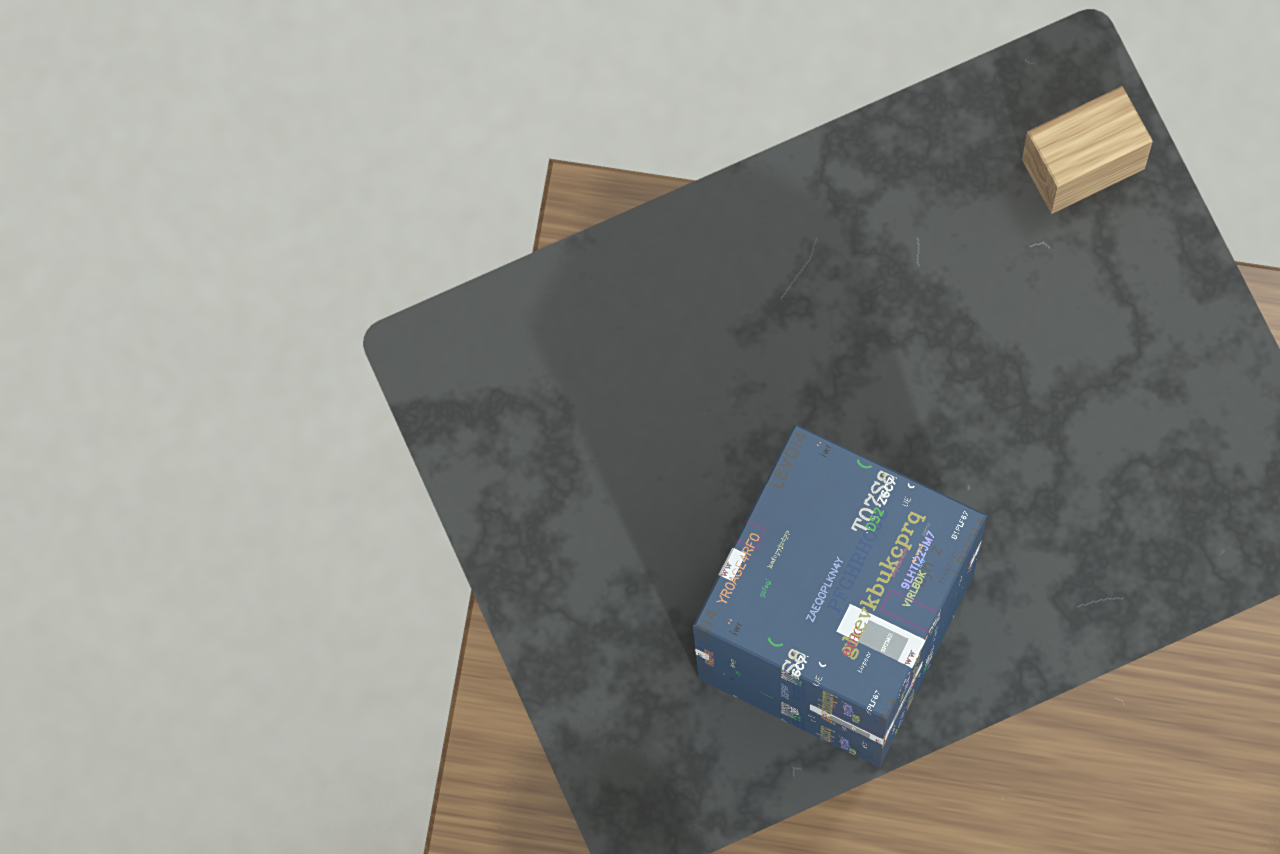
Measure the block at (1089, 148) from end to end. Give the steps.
Actual span ~ 4.5 cm
Endpoints: (1031, 176), (1142, 123)
Apparent span = sqrt((1142 - 1031)**2 + (176 - 123)**2) = 123 px
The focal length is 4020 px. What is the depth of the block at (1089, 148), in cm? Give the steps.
Distance = focal length * actual span / apparent span = 4020 * 4.5 / 123 = 147.1 cm
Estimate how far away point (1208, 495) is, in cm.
144.1
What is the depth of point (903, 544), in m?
1.339
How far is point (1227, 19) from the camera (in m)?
2.263
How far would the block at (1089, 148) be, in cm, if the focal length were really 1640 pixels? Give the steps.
Distance = focal length * actual span / apparent span = 1640 * 4.5 / 123 = 60.0 cm
